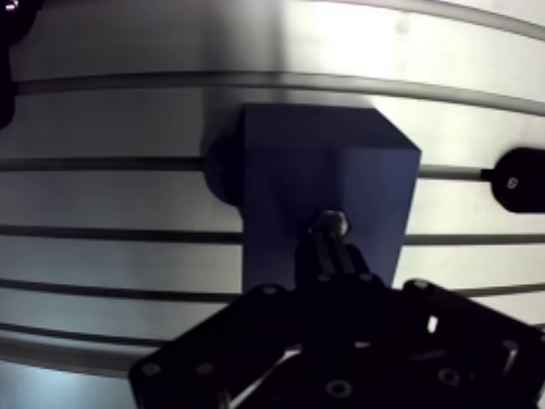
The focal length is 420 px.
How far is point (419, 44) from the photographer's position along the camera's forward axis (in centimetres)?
21.2

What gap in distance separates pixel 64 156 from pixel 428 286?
212 millimetres

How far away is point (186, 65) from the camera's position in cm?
21.2

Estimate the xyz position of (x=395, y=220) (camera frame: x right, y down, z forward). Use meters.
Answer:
(0.055, 0.007, 0.182)

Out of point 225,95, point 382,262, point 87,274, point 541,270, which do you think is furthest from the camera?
point 541,270

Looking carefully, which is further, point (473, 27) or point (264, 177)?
point (473, 27)

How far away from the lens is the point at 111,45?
0.668 ft

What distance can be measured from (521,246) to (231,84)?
0.24 metres

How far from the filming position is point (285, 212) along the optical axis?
0.18 meters

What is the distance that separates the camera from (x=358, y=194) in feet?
0.57

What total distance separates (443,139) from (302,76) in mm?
94

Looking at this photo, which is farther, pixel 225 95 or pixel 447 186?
pixel 447 186

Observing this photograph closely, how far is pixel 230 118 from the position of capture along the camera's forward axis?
228 millimetres

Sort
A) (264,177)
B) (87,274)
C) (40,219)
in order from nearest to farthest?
1. (264,177)
2. (40,219)
3. (87,274)

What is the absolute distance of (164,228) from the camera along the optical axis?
0.846ft

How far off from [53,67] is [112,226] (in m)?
0.11

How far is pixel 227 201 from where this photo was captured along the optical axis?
0.783ft

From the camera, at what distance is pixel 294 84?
8.87 inches

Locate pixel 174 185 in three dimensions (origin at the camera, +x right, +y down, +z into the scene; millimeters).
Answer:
(-58, -11, 245)

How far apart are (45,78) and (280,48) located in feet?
0.45

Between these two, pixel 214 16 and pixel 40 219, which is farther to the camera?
pixel 40 219

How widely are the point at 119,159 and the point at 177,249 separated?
0.229 ft

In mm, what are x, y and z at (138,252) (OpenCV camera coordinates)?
(-88, 32, 266)
